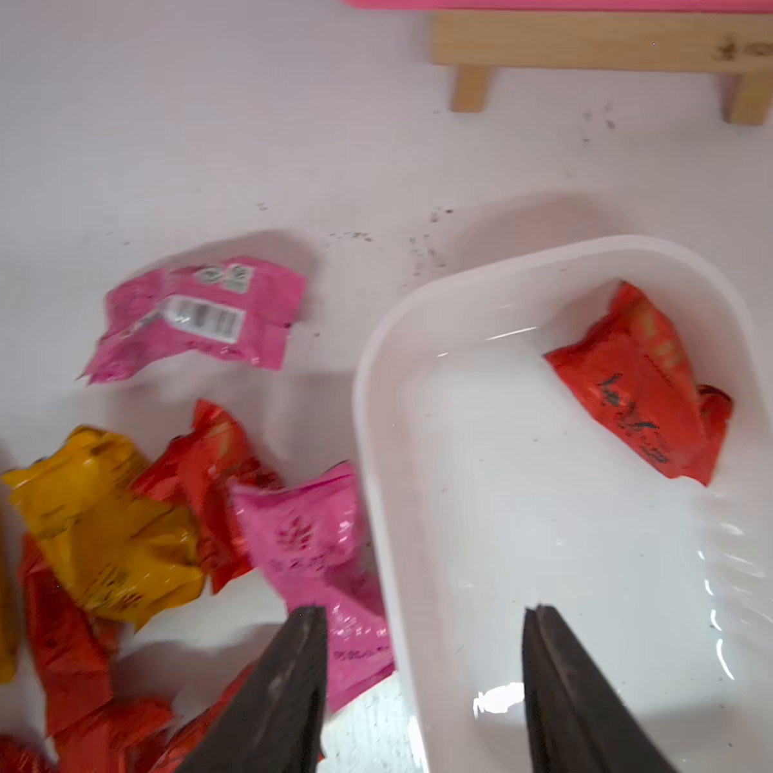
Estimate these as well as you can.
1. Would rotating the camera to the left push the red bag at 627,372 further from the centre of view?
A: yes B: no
A: yes
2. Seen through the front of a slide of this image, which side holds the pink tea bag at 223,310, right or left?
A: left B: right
A: left
